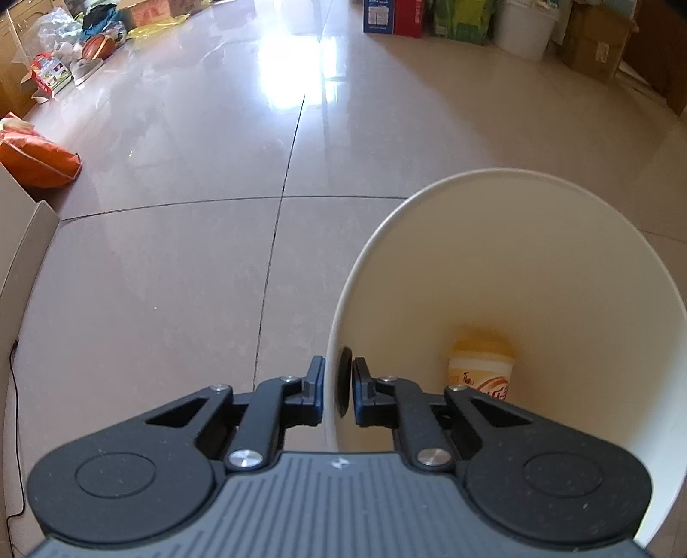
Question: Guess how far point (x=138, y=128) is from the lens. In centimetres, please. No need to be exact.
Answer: 63 cm

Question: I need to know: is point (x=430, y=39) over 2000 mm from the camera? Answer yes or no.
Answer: no

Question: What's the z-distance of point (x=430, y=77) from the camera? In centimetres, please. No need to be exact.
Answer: 66 cm

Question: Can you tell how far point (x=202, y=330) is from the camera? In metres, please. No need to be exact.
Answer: 0.39 m

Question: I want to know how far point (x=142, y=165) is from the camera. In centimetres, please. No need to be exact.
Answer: 55 cm

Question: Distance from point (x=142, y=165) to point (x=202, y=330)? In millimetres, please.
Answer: 435 mm

